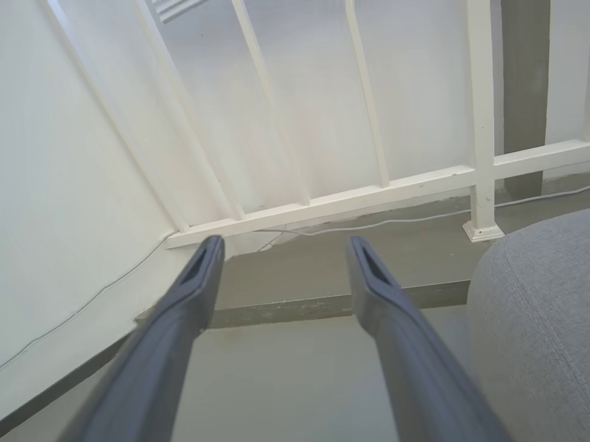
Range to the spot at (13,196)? 63.7 cm
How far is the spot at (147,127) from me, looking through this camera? 77.0 cm
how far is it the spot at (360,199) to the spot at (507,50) 48.6 cm
